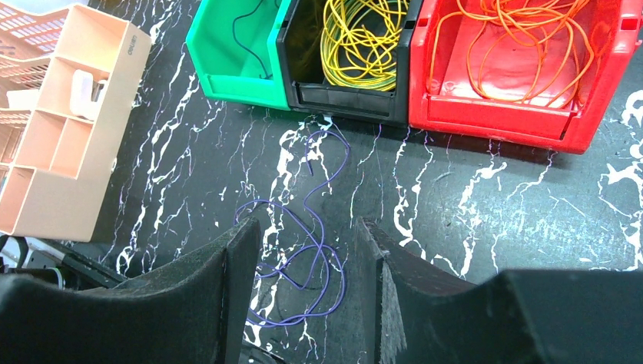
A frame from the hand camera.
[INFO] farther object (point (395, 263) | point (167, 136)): point (167, 136)
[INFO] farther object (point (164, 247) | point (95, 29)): point (95, 29)
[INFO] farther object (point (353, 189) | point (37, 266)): point (37, 266)
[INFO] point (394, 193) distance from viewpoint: 11.5 in
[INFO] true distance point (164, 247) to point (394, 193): 11.1 in
